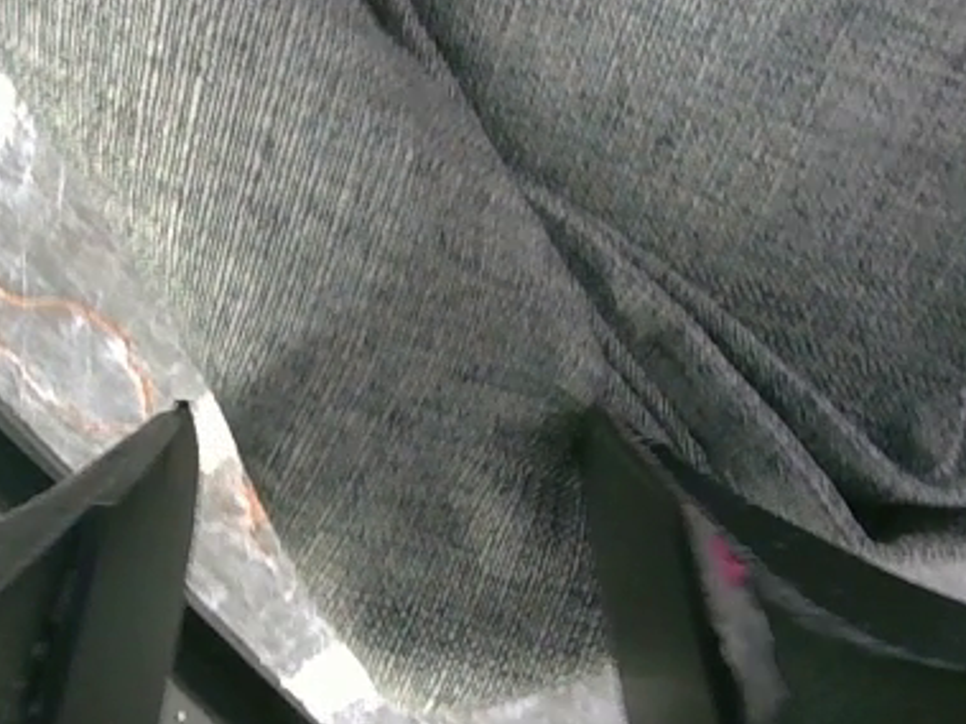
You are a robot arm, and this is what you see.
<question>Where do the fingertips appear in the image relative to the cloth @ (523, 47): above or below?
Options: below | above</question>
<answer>below</answer>
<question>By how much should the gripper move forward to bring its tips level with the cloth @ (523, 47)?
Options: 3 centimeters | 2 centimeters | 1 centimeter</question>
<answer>3 centimeters</answer>
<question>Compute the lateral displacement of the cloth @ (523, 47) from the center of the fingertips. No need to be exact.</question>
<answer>2 centimeters right</answer>
